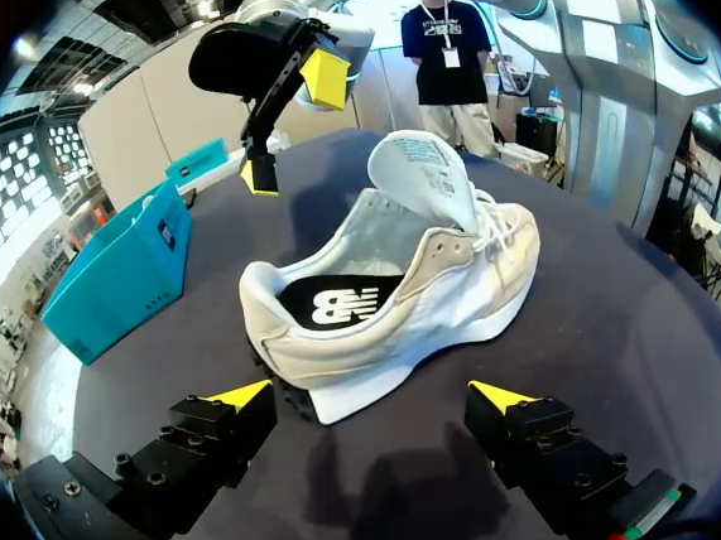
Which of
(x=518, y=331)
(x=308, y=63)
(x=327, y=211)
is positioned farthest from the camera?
(x=327, y=211)

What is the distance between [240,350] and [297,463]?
5.39 inches

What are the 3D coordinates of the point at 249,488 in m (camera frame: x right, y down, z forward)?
(-0.090, 0.169, 0.142)

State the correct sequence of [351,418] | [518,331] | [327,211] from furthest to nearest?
1. [327,211]
2. [518,331]
3. [351,418]

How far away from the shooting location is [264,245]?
15.78 inches

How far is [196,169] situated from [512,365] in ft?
5.718

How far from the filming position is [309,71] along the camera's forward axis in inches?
4.94

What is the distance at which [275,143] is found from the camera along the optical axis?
4.708ft

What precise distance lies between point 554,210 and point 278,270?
395 mm

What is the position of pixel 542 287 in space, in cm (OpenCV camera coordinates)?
(18.8, 1.5, 23.0)

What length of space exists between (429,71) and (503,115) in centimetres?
161.4

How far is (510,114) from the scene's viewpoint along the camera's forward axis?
210.0 centimetres

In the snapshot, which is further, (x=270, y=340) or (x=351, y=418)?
(x=351, y=418)

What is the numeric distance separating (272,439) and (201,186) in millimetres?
1582

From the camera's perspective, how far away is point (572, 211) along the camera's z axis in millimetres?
315

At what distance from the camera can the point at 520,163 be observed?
1.791 m

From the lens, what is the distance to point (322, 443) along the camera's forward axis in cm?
16.9

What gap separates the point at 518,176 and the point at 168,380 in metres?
0.639

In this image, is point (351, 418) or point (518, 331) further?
point (518, 331)

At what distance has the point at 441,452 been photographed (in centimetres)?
14.7

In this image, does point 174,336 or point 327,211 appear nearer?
point 174,336

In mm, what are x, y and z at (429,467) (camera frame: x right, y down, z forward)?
(46, 133, 140)

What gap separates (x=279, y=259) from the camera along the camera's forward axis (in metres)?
0.360
